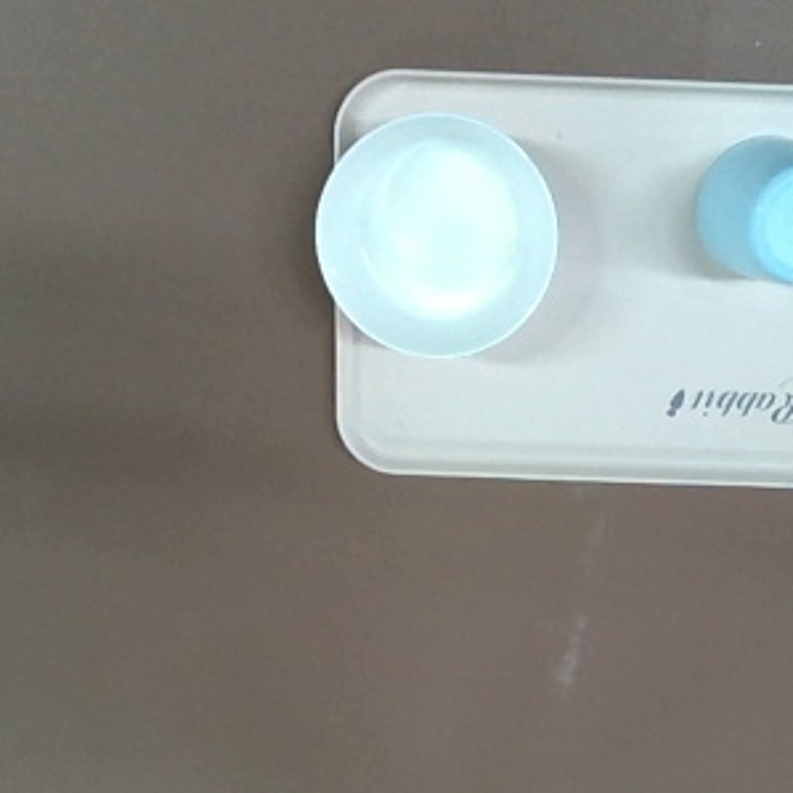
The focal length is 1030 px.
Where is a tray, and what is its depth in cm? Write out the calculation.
Pixel: (659, 369)
Edge pixels: (612, 482), (628, 82)
Apparent size = √((628 - 612)² + (482 - 82)²) = 400 px
True size ≈ 22.2 cm
Distance from the camera = focal length × true size / apparent size = 1030 × 22.2 / 400 = 57.2 cm
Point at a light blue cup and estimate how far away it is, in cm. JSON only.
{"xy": [783, 213], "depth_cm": 47.1}
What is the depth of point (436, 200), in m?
0.542
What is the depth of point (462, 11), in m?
0.528
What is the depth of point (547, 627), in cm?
64.2
